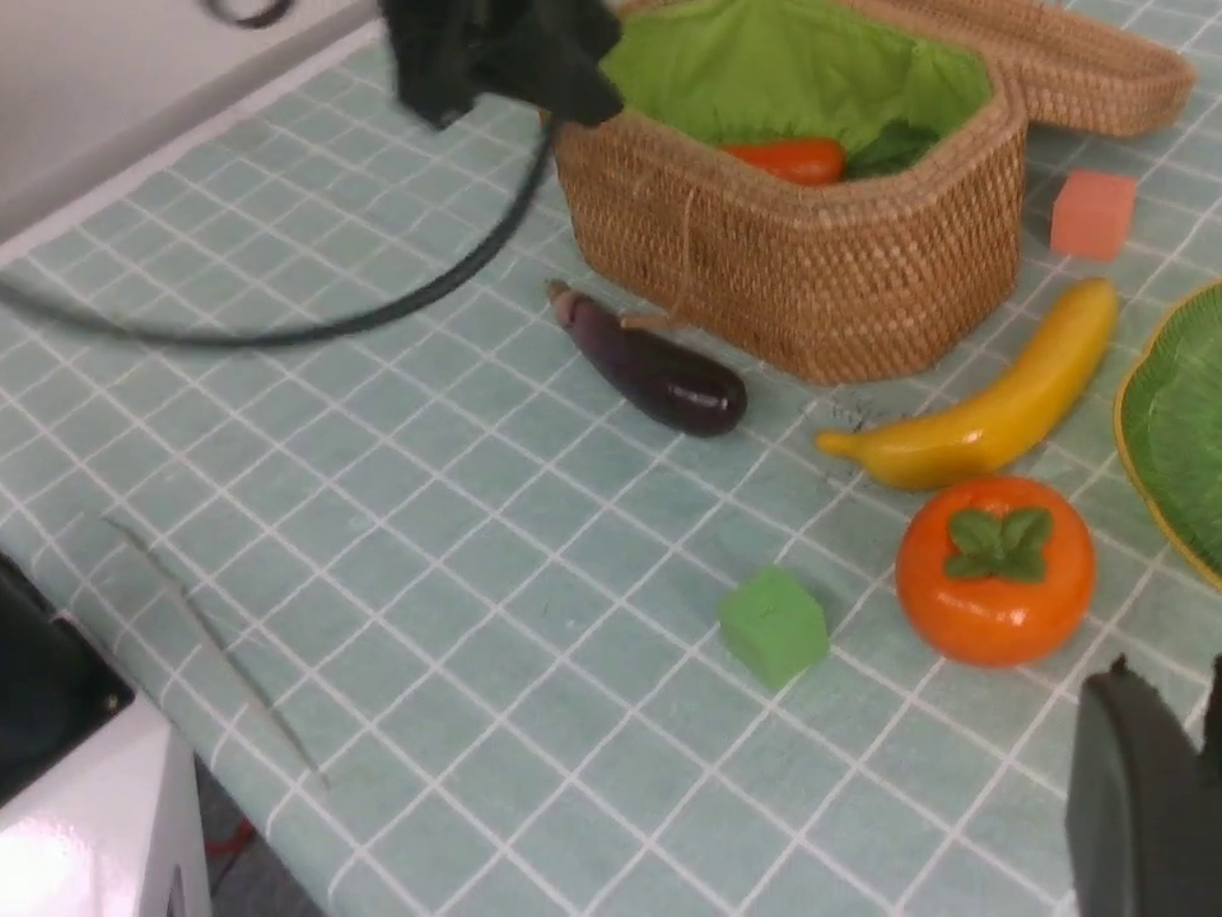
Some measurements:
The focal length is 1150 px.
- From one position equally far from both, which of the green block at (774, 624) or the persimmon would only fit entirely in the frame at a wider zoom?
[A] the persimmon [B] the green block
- [A] the persimmon
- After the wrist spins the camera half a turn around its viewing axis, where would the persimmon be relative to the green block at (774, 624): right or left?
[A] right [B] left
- [B] left
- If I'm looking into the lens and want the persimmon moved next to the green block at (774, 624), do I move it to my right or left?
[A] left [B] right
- [B] right
